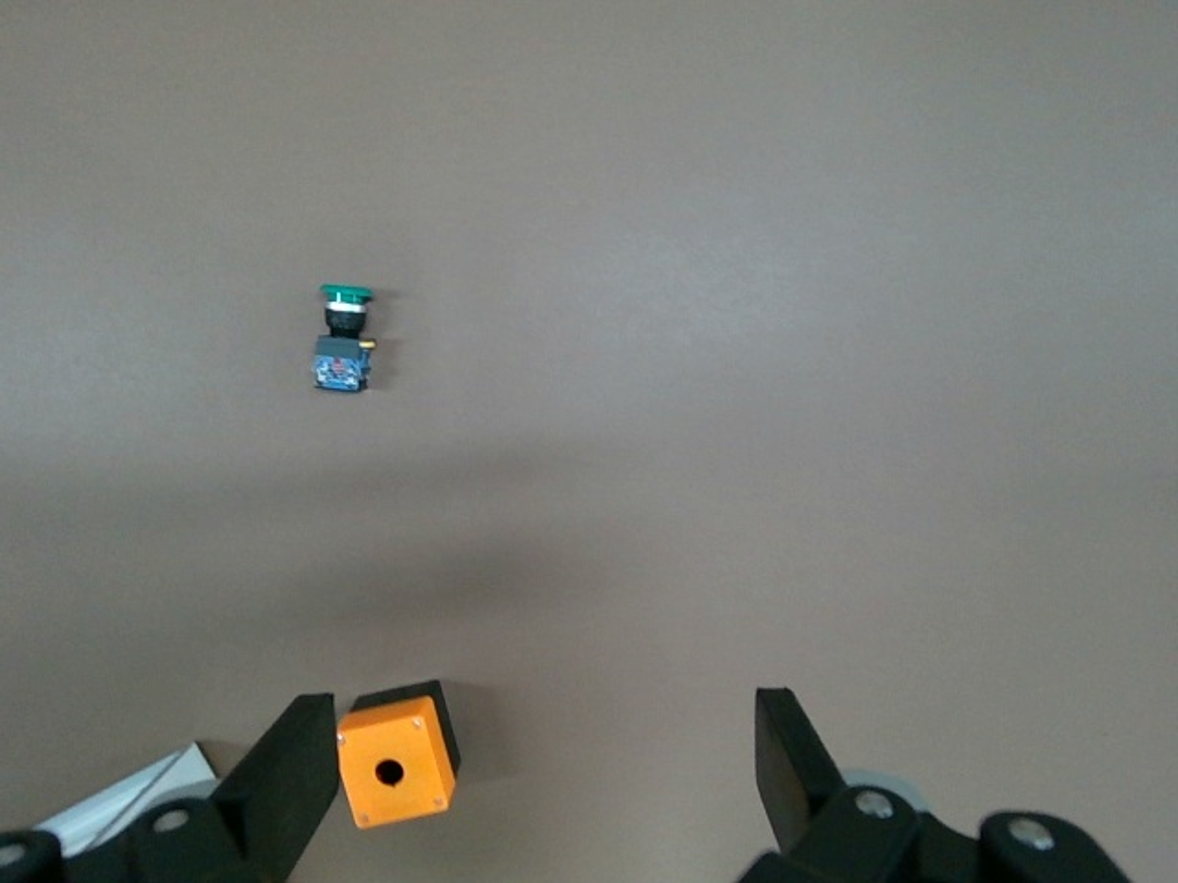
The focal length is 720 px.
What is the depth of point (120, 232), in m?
0.543
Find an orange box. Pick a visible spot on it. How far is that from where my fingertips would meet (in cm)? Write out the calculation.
Where the fingertips would meet: pixel (546, 703), depth ~ 16.4 cm
Orange box: pixel (396, 755), depth ~ 53.4 cm
Forward = object depth - fingertip depth = 53.4 - 16.4 = 37.0 cm
Right of the fingertips ~ -13.8 cm
Down from the fingertips ~ 17.5 cm
Total distance = sqrt(forward**2 + right**2 + down**2) = sqrt(37.0**2 + (-13.8)**2 + 17.5**2) = 43.2 cm
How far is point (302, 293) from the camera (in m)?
0.550
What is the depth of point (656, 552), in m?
0.577
